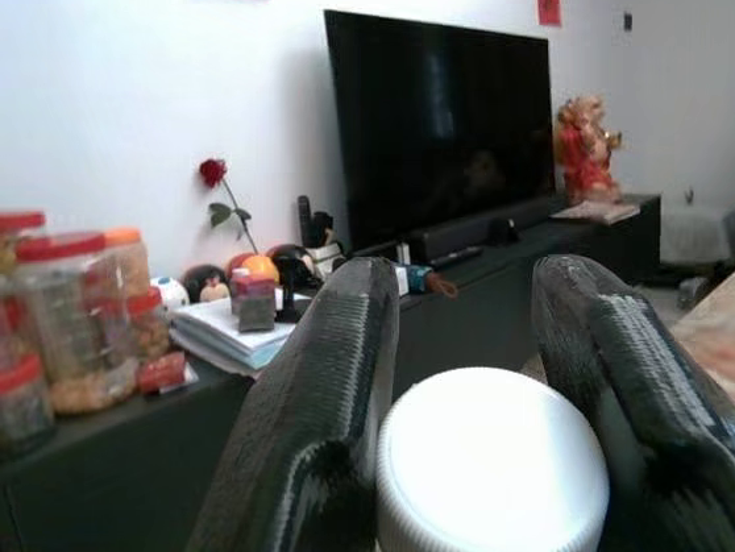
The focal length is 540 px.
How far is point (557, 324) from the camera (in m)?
0.08
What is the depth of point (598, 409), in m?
0.07
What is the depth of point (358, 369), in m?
0.06
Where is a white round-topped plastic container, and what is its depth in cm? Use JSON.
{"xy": [493, 465], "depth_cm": 6.2}
